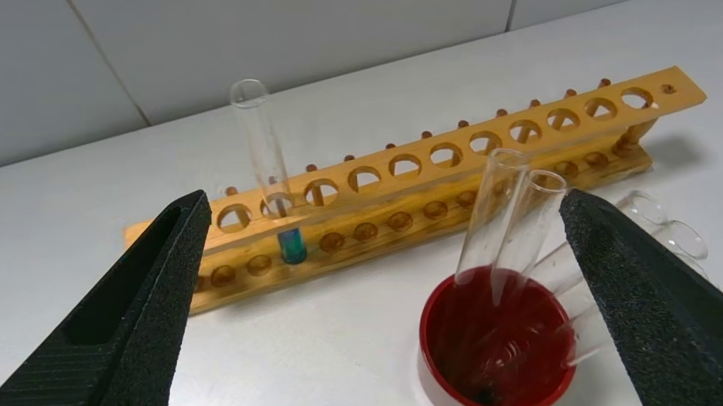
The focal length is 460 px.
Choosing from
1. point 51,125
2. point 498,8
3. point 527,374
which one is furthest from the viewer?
point 498,8

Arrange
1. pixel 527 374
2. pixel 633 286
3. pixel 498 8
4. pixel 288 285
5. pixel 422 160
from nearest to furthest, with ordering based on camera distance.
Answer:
pixel 633 286 < pixel 527 374 < pixel 422 160 < pixel 288 285 < pixel 498 8

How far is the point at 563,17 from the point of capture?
52.3cm

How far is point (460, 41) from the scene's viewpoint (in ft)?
1.661

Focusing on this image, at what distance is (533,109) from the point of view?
1.078ft

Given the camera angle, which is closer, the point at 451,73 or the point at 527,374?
the point at 527,374

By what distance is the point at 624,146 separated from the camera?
385mm

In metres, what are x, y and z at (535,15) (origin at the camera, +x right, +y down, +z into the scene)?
(0.189, -0.205, 0.505)

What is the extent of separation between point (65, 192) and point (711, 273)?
0.561 metres

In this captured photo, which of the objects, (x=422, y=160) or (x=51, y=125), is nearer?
(x=422, y=160)

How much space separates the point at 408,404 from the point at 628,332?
24.2cm

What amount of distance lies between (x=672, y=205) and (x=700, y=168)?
0.166 ft

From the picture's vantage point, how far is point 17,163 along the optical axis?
45.3cm

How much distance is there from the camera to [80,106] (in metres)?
0.433

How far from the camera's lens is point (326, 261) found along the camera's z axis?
356 millimetres

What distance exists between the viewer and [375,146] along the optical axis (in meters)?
0.435

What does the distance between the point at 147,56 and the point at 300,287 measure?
255 millimetres

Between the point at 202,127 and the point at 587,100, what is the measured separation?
1.151 ft

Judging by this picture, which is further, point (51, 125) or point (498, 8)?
point (498, 8)

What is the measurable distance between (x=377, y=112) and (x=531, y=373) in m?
0.289

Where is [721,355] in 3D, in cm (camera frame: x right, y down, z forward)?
(5.6, 2.4, 7.1)

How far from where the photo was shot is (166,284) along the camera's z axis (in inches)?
3.51

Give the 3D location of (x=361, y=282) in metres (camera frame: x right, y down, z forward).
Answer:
(0.000, 0.063, 0.359)
